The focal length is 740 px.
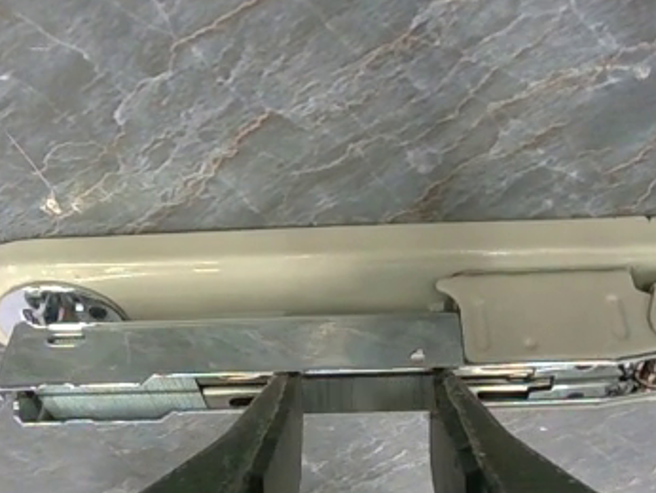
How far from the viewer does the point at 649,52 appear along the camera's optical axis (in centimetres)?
12.3

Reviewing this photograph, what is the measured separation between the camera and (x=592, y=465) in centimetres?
23.3

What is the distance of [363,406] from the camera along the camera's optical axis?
5.96 inches

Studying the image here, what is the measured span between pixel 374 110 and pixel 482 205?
32 millimetres

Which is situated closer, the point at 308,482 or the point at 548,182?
the point at 548,182

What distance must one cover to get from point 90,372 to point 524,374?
8.7 cm

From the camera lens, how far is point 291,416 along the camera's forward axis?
0.435 feet

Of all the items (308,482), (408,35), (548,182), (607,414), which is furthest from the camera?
(308,482)

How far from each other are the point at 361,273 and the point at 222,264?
28 millimetres

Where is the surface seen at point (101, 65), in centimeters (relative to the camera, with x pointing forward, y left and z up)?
(12.8, 3.8, 3.0)

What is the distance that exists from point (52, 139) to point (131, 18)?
1.23 inches

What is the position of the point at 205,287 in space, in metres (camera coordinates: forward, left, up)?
(0.155, 0.025, -0.009)

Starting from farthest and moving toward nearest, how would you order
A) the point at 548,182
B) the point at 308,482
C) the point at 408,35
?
the point at 308,482 > the point at 548,182 > the point at 408,35

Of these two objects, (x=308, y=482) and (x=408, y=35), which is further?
(x=308, y=482)

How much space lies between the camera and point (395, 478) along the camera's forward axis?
0.241 meters

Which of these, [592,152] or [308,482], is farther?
[308,482]

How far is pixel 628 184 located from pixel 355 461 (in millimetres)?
129

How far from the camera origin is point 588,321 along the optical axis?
141 millimetres

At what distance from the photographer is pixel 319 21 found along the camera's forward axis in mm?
121

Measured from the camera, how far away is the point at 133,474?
239 millimetres

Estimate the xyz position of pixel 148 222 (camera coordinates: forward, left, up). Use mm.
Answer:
(155, 36, 5)

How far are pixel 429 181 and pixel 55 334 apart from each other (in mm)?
83

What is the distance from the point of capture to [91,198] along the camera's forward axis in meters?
0.150
